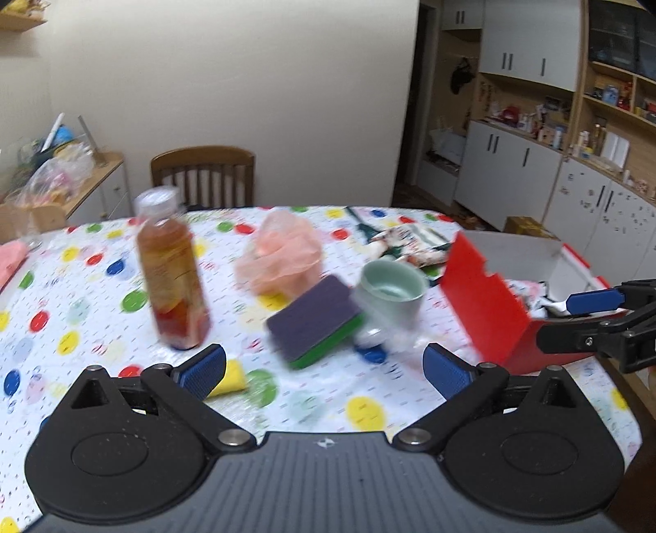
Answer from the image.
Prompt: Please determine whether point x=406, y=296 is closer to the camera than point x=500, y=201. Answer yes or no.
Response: Yes

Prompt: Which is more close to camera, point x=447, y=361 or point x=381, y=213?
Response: Point x=447, y=361

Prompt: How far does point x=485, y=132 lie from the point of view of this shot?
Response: Approx. 204.6 cm

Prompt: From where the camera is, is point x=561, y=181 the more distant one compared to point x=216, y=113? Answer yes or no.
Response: Yes

